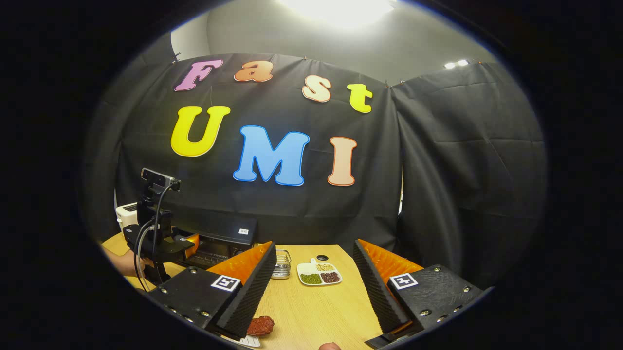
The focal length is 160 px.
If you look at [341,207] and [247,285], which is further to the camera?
[341,207]

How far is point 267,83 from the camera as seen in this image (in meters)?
0.711

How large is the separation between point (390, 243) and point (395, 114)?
38.86 inches

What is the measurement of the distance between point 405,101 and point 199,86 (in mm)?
1367

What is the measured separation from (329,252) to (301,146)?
59.1 cm

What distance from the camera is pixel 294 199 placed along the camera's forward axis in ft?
2.379

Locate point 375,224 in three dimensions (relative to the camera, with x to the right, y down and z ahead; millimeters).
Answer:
(355, 301, 825)

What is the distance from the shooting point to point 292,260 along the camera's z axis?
0.547m

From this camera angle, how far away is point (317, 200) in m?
0.754

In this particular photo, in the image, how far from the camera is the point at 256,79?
695mm

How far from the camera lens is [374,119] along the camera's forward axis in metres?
0.881

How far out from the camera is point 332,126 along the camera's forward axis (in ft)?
2.613

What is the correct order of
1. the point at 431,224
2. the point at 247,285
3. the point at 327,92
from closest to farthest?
1. the point at 247,285
2. the point at 431,224
3. the point at 327,92

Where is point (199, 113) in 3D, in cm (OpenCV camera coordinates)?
(-60.8, -39.6, 59.9)

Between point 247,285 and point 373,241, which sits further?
point 373,241

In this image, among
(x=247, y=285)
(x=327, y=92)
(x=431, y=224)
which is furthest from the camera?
(x=327, y=92)

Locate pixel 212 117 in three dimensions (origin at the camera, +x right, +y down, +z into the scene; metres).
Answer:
(-0.518, -0.353, 0.624)

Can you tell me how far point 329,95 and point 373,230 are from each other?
0.939 metres

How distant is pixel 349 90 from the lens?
85.6 cm

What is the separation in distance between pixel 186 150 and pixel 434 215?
4.340ft

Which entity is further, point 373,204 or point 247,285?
point 373,204

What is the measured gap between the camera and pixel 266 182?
2.285ft

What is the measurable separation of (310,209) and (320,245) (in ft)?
0.729
